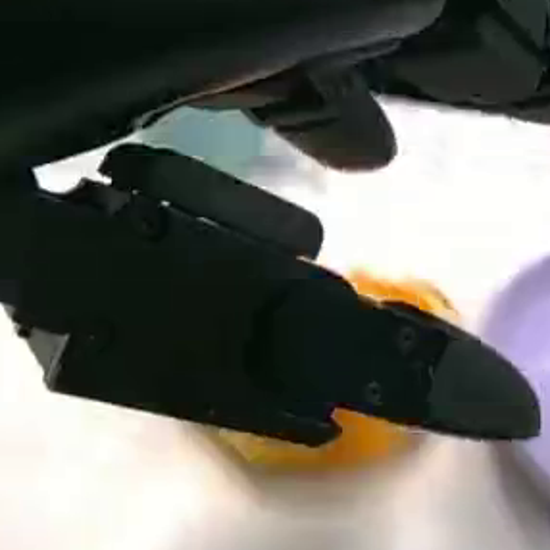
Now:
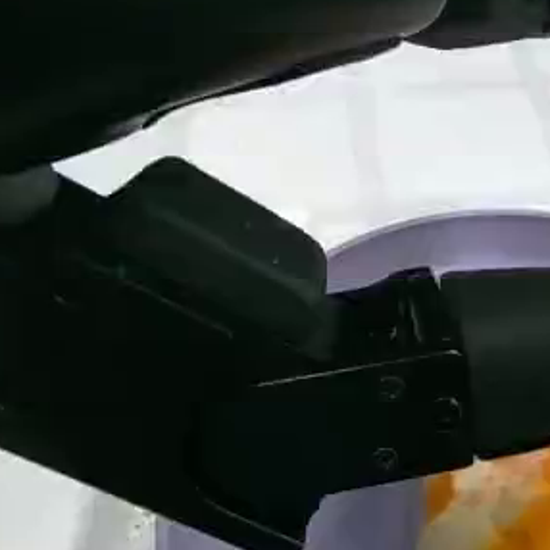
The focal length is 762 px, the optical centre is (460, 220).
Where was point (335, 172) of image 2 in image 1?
out of view
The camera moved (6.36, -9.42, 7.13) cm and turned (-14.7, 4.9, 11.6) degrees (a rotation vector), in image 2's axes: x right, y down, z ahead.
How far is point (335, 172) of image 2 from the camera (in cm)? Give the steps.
Same point in image 1: out of view, so can't triangulate
Depth ≈ 34.1 cm
